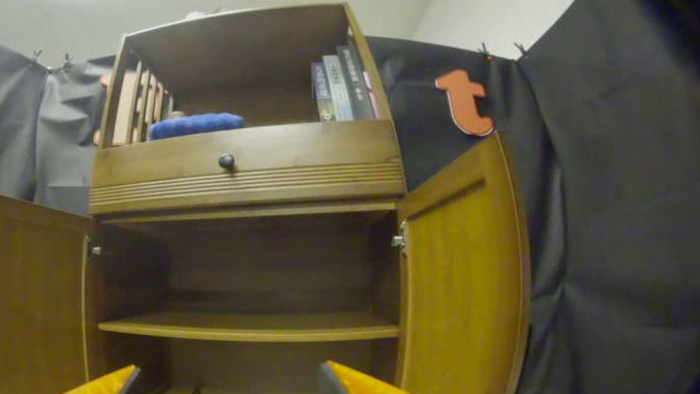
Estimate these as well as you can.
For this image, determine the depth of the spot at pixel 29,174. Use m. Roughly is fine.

0.67

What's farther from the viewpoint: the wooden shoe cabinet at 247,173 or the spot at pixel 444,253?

wooden shoe cabinet at 247,173

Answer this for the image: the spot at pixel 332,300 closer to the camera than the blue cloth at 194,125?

no

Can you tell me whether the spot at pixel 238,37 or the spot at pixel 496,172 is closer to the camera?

spot at pixel 496,172

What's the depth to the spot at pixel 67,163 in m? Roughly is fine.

0.80

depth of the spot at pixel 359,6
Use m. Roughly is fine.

2.51

